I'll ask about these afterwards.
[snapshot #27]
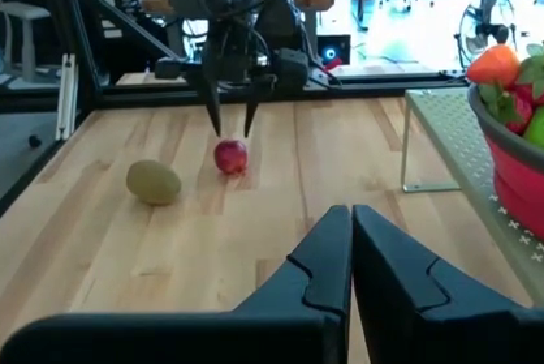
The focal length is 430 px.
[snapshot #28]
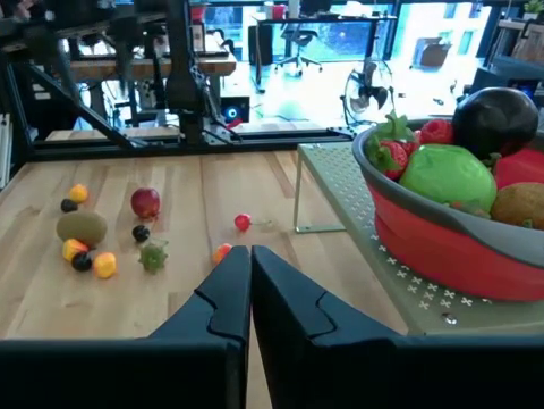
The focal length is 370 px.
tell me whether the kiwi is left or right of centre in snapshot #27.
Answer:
Left.
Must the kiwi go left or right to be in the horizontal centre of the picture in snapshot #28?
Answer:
Right.
